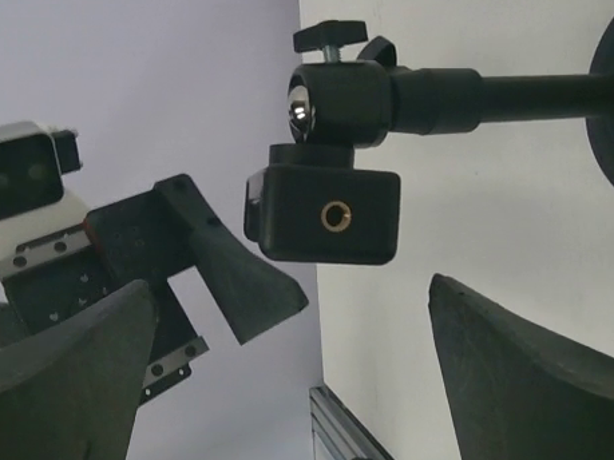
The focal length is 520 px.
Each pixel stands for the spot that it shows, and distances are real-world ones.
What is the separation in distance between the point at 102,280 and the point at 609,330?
0.879ft

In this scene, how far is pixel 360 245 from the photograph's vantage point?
156 mm

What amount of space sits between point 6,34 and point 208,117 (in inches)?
11.97

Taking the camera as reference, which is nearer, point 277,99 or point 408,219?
point 408,219

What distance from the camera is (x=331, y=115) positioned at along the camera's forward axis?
6.45 inches

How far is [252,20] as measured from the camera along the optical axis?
0.83 metres

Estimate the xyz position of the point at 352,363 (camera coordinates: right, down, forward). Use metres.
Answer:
(0.059, 0.174, 0.686)

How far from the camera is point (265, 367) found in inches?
34.30

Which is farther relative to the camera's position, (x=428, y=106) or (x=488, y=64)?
(x=488, y=64)

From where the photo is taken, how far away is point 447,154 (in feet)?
1.37

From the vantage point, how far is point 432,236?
0.45 meters

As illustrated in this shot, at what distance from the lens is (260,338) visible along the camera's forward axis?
86.5cm

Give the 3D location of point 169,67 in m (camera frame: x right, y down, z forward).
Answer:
(-0.212, -0.250, 0.794)

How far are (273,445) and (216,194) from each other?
1.427 ft

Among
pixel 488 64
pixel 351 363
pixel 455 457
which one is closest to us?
pixel 488 64

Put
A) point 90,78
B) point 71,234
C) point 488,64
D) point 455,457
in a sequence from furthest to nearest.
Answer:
1. point 90,78
2. point 455,457
3. point 488,64
4. point 71,234

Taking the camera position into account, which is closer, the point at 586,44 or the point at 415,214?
the point at 586,44

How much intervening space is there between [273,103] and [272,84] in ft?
0.10

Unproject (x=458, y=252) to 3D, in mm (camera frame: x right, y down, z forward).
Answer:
(119, 17, 415)

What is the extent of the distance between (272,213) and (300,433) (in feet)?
2.70

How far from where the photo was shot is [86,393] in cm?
9.9

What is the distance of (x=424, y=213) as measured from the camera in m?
0.46

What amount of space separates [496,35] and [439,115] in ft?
0.66
